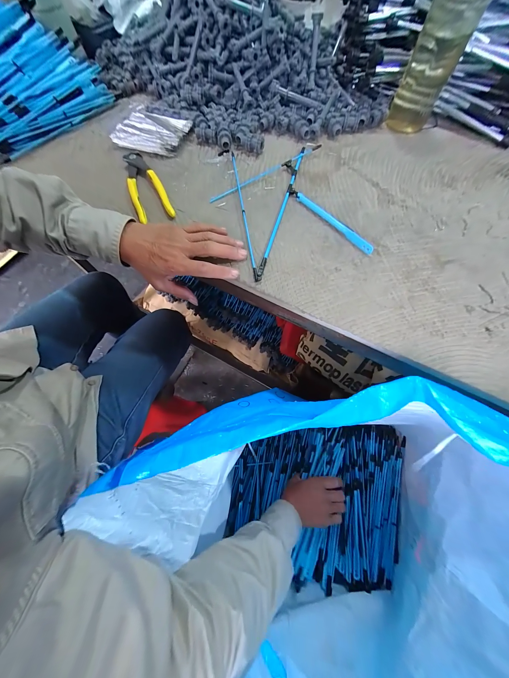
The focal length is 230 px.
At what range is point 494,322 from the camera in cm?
25.6

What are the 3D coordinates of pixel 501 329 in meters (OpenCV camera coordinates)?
(0.277, -0.011, 0.253)

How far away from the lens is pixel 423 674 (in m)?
0.226

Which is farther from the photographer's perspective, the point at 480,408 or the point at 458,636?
the point at 458,636

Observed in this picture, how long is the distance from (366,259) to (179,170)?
329mm

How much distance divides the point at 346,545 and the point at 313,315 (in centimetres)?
48.9

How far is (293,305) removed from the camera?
10.76 inches

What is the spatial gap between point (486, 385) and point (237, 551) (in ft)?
1.150

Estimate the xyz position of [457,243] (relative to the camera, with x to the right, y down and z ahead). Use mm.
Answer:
(273, -128, 304)

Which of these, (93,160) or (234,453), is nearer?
(234,453)

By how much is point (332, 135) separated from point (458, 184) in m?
0.219

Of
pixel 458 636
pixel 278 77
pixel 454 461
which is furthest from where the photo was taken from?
pixel 278 77

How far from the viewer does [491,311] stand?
262 millimetres

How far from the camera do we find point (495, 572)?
230 mm

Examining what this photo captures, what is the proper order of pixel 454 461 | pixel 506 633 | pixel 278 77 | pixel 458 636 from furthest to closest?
pixel 278 77, pixel 454 461, pixel 458 636, pixel 506 633

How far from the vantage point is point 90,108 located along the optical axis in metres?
0.431

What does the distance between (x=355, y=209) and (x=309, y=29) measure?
408 millimetres

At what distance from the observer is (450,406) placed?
0.201m

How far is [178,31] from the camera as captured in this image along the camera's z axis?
1.410ft

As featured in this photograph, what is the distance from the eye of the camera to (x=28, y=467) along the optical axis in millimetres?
169

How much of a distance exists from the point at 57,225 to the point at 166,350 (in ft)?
1.162

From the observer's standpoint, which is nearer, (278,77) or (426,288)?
(426,288)

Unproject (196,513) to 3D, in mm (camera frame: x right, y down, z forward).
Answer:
(-76, 227, 295)
